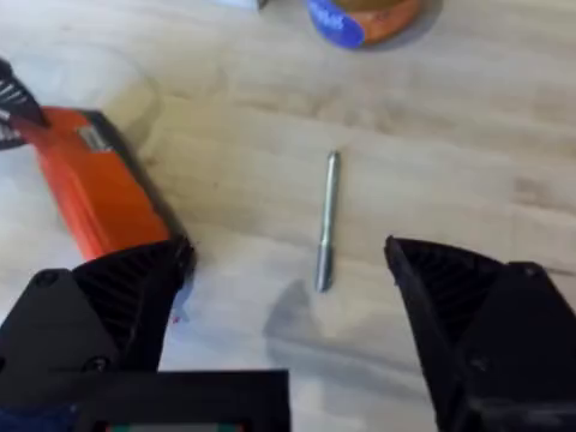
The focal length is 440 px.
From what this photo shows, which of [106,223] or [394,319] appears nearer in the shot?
[106,223]

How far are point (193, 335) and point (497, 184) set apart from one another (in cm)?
32.6

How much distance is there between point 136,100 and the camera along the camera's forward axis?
19.11 inches

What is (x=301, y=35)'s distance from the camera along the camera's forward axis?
19.13 inches

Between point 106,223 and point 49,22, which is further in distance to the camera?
point 49,22

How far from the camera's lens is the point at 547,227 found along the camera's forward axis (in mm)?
410

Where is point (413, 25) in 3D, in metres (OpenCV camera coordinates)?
(0.137, -0.208, 0.477)

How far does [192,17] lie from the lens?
505 mm

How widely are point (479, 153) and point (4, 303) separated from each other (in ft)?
1.651

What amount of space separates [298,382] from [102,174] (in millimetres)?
258

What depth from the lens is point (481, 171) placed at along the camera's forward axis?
1.410ft

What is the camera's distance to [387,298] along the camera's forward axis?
41.0cm

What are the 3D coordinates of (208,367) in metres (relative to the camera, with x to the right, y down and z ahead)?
(-0.075, 0.143, 0.413)

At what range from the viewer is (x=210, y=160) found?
460 mm

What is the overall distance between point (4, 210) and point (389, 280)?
0.411 metres

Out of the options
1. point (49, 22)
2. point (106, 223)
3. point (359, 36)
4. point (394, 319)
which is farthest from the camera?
point (49, 22)

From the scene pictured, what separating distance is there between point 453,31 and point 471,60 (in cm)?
3.9

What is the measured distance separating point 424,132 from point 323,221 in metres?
0.138

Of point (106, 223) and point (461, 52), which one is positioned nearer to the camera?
point (106, 223)

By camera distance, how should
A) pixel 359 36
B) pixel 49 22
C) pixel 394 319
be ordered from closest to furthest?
pixel 394 319 < pixel 359 36 < pixel 49 22

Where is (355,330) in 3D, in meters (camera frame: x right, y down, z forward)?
(0.062, 0.106, 0.407)

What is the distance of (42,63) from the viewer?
1.671 feet

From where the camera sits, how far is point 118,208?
1.240 ft
